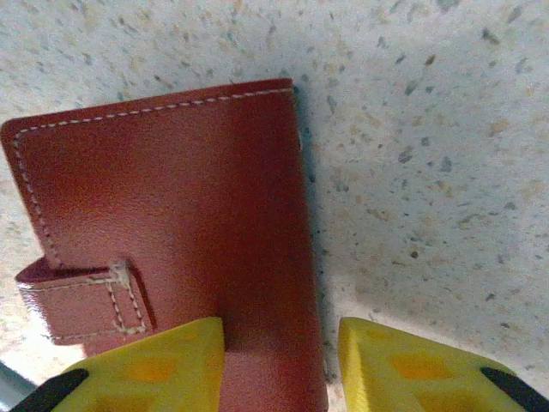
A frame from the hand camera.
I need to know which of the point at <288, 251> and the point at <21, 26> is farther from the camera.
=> The point at <21, 26>
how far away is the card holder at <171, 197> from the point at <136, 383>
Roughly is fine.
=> Roughly 4 centimeters
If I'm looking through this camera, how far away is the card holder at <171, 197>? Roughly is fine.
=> Roughly 8 centimeters
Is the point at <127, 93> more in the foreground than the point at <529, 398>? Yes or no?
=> No
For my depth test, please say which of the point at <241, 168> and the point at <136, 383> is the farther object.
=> The point at <241, 168>
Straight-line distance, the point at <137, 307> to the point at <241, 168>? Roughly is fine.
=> Roughly 5 centimeters
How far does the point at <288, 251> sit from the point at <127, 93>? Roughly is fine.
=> Roughly 8 centimeters
